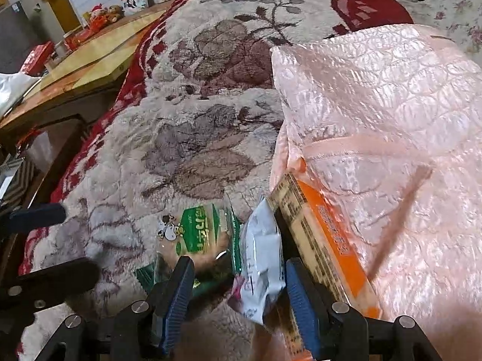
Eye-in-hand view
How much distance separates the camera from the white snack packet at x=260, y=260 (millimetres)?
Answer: About 116 millimetres.
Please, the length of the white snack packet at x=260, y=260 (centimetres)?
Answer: About 6.2 centimetres.
